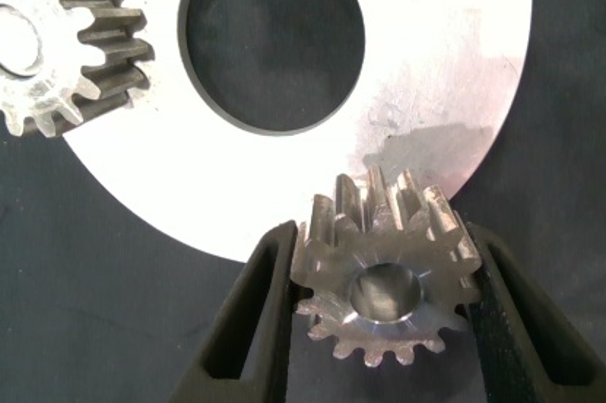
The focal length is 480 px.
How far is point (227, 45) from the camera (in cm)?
13.4
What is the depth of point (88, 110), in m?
0.117
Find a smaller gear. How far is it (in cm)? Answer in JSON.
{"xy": [386, 283], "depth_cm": 10.8}
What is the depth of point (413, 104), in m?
0.136
